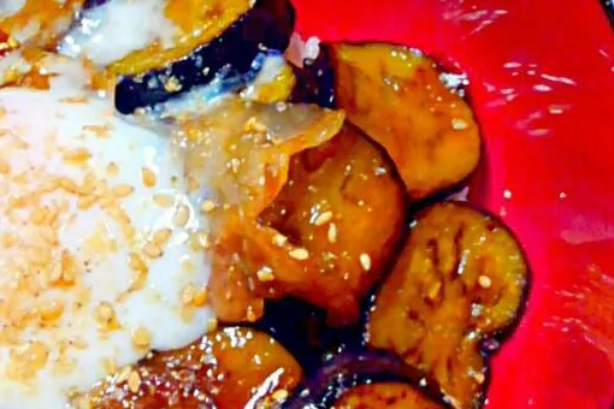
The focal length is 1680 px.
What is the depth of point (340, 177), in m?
0.307
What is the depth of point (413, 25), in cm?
34.8
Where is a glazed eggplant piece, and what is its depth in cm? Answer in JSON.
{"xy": [450, 298], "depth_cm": 31.1}
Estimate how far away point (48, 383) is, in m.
0.302
